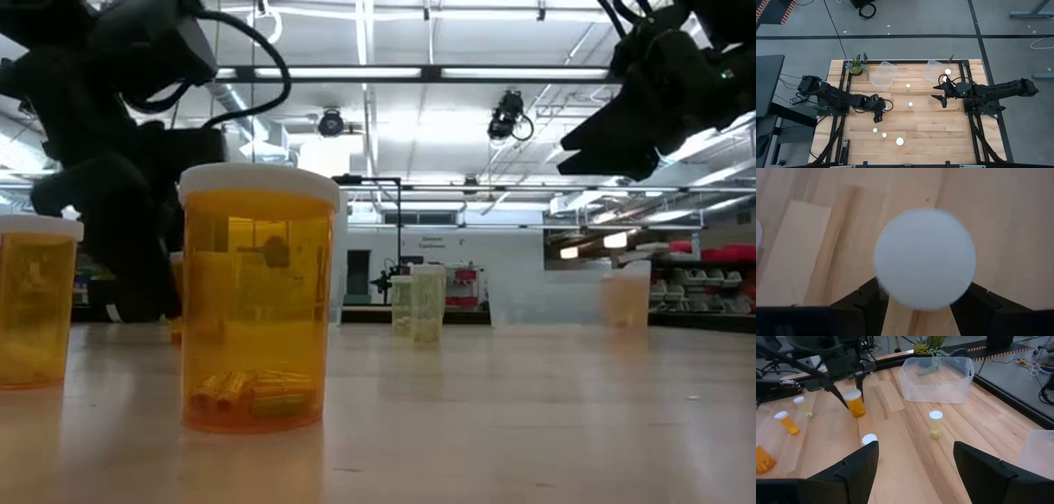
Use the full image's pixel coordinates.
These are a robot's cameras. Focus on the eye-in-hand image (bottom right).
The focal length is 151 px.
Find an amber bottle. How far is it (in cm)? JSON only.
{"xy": [854, 402], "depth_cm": 39.0}
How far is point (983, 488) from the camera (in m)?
0.07
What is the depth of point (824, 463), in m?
0.31
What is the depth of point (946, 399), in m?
0.41
